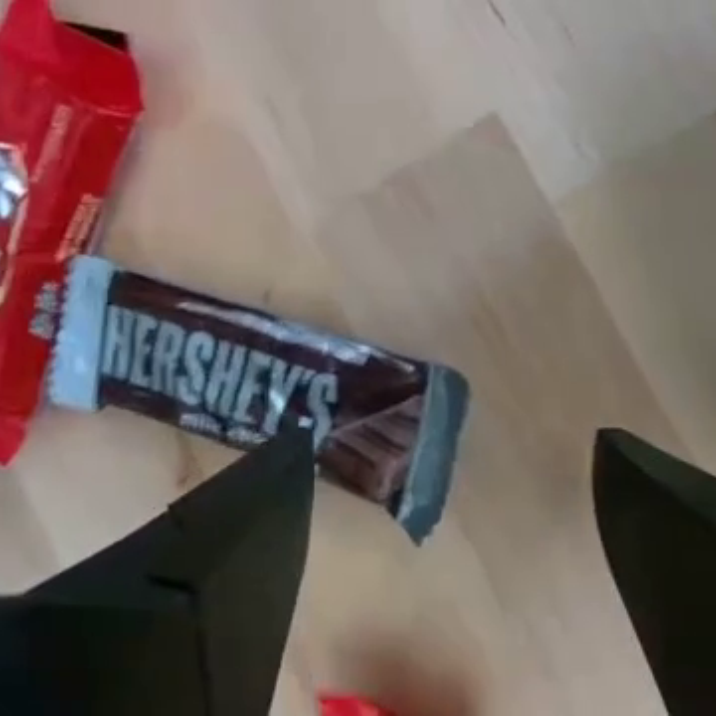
The distance separating the dark brown bar at (257, 394) from the fingertips is 4 cm.
The gripper-frame vertical offset from the gripper line to the red bar at (10, 219) comes out to 4 cm up.
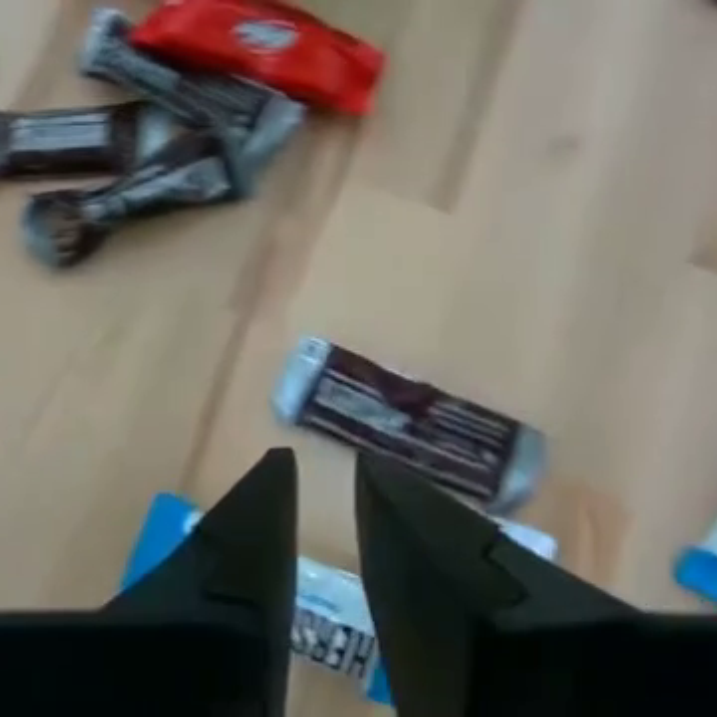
The distance separating the blue-and-white bar at (321, 622) from the fingertips is 11 cm.
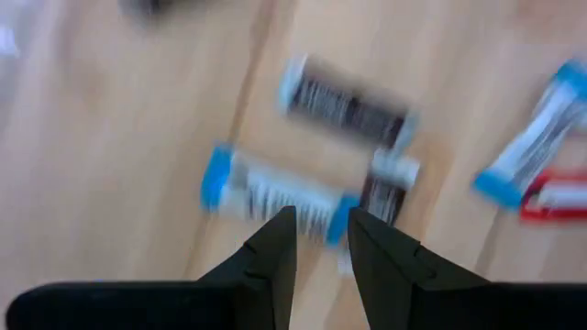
The distance separating the blue-and-white bar at (275, 194) from the fingertips is 8 cm.
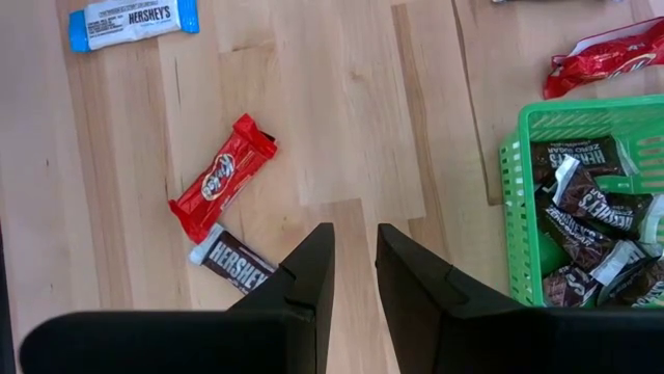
The distance separating the loose red bar at (223, 177) from the fingertips is 15 cm.
